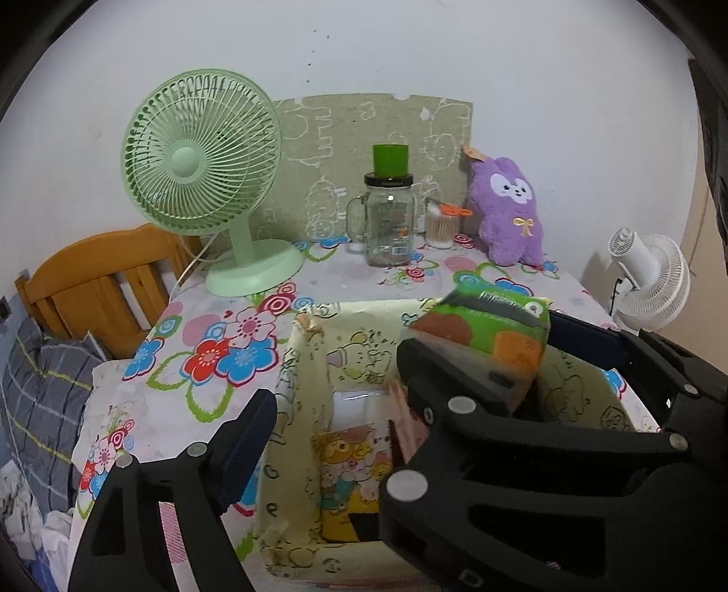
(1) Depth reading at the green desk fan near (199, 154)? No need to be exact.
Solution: It's about 0.22 meters away.
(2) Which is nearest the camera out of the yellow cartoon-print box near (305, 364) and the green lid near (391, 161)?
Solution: The yellow cartoon-print box is nearer.
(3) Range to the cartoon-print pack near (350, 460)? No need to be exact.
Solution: Close to 0.15 meters.
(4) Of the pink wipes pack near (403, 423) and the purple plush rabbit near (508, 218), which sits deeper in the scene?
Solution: The purple plush rabbit is the more distant one.
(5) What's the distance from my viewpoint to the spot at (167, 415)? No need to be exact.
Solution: Roughly 0.22 meters from the viewpoint.
